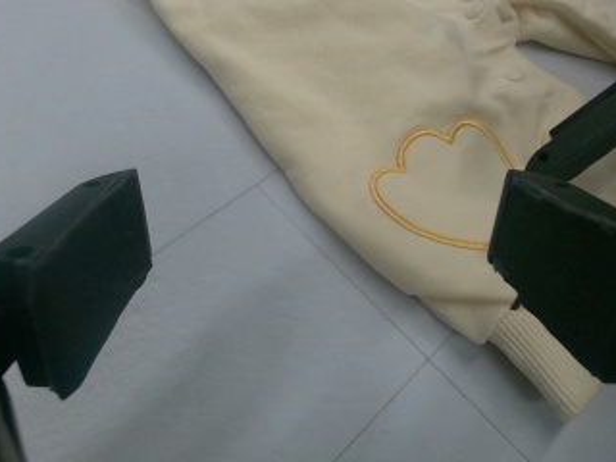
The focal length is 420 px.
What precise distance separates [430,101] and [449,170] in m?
0.031

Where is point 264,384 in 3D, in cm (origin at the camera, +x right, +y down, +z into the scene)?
(-1.4, 5.0, 13.5)

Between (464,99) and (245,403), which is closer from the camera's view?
(245,403)

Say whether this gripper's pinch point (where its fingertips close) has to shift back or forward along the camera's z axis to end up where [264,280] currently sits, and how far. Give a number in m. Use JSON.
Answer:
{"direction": "forward", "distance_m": 0.044}

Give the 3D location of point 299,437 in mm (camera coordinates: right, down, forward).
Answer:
(-3, 64, 128)

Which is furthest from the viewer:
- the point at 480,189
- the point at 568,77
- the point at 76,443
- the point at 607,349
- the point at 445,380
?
the point at 568,77

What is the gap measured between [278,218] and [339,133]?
0.139 feet

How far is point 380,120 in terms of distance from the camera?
171 mm

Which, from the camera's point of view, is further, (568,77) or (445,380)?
(568,77)

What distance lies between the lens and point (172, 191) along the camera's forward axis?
0.543ft

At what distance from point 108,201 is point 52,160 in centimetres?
11.1

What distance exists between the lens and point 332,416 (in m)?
0.132

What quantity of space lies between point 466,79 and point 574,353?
136 mm

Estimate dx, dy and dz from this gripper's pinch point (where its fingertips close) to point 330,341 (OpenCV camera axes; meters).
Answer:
(0.007, 0.042, 0.036)

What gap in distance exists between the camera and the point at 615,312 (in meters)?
0.069

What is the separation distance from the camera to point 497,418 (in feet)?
0.451

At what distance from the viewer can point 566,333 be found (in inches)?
3.09

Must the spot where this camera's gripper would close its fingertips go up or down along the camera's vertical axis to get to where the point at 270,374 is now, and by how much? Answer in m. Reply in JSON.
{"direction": "down", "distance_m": 0.052}

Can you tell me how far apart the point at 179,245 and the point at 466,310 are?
0.340 ft

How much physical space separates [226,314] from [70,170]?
8.9cm

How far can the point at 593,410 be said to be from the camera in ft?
0.467

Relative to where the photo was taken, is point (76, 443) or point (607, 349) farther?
point (76, 443)

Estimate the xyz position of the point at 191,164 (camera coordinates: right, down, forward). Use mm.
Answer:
(-49, -28, 173)

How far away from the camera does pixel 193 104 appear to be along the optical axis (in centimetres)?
18.8

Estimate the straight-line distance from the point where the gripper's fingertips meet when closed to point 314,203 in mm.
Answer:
53

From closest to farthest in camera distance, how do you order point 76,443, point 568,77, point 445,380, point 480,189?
point 76,443
point 445,380
point 480,189
point 568,77

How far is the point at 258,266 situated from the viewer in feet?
0.506
